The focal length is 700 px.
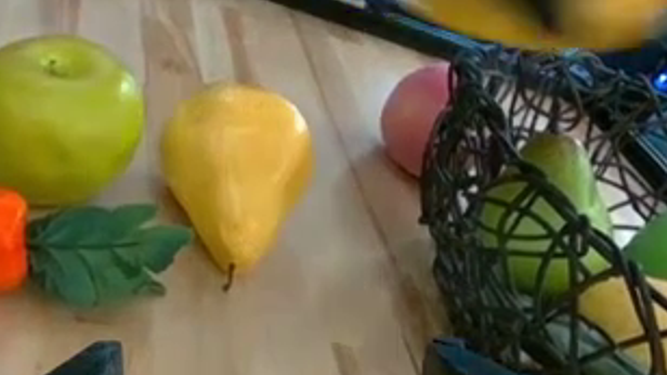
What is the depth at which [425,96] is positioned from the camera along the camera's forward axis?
0.485 meters

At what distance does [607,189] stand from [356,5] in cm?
28.3

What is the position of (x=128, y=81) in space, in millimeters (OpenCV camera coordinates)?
(-92, -48, 312)

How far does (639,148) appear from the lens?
73.8 cm

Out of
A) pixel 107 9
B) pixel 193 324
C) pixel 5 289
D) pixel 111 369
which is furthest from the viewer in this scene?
pixel 107 9

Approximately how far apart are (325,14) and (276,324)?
42.7 cm

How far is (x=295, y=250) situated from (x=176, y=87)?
0.155 m

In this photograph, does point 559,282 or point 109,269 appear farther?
point 559,282

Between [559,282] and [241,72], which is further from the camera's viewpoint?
[241,72]

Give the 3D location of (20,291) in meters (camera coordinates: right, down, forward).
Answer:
(-0.126, 0.041, 0.267)

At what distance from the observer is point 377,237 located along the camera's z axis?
0.424 metres

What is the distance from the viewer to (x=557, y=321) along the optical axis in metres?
0.310

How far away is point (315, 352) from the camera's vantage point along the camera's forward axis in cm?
32.1

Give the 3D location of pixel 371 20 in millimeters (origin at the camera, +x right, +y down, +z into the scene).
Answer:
(33, -157, 704)

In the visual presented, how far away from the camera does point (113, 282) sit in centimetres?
25.7

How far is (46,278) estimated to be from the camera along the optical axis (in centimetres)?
25.9

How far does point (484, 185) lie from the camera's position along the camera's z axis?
345mm

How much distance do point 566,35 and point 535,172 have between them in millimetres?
62

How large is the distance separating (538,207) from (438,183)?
0.238 feet

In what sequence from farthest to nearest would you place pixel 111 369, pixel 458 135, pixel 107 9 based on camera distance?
pixel 107 9
pixel 458 135
pixel 111 369

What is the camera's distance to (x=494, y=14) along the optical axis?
274mm

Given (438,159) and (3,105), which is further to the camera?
(438,159)

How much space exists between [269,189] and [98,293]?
10.5 centimetres
